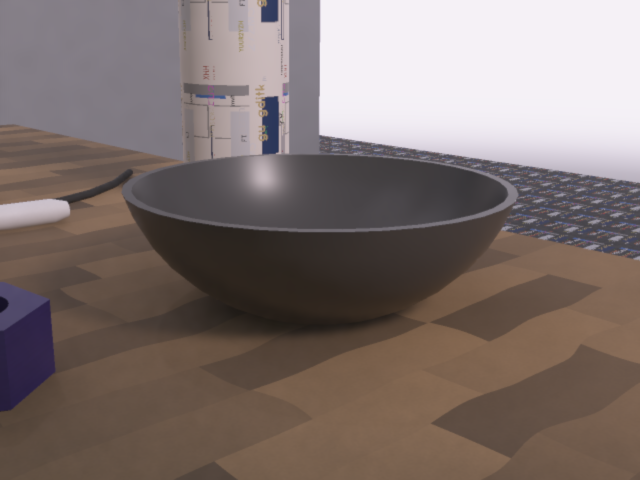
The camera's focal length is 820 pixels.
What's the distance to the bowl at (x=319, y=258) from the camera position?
The camera is 21.3 centimetres from the bowl at (x=319, y=258).
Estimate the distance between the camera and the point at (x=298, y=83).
I'd estimate 513.4 centimetres.
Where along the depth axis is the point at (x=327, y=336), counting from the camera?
I'd estimate 24.3 centimetres.
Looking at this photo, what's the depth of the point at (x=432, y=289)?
I'd say 24.1 centimetres.
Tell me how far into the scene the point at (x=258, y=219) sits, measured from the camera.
Its depth is about 31.5 centimetres.
